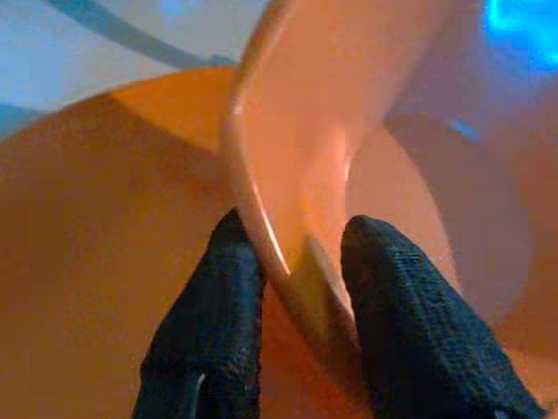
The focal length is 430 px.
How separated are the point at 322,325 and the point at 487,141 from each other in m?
0.13

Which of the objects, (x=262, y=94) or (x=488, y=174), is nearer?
(x=262, y=94)

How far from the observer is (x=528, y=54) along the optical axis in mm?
158

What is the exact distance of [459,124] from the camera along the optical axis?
0.559 feet

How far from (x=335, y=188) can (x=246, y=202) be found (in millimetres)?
63

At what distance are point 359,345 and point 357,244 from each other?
2.0 centimetres

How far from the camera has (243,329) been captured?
64 mm

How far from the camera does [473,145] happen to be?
172mm

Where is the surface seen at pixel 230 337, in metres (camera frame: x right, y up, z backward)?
(-0.007, -0.019, -0.062)

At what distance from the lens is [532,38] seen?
0.507 ft

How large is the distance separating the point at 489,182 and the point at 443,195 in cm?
2.4

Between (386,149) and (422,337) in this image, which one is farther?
(386,149)

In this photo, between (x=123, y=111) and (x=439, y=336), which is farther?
(x=123, y=111)

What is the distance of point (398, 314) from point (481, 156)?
128 millimetres

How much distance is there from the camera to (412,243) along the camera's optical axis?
8.1 centimetres

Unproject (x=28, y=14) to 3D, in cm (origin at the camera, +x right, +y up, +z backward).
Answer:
(-14.3, 11.2, -23.0)

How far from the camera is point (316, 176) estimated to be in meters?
0.13

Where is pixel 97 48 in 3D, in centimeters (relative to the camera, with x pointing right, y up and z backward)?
(-10.3, 9.1, -23.1)

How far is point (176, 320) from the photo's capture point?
65 millimetres

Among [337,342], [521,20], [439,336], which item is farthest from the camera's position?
[521,20]

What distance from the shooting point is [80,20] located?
244 millimetres

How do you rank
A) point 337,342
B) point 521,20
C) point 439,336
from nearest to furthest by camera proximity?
point 439,336 → point 337,342 → point 521,20

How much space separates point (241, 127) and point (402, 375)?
5.0 centimetres
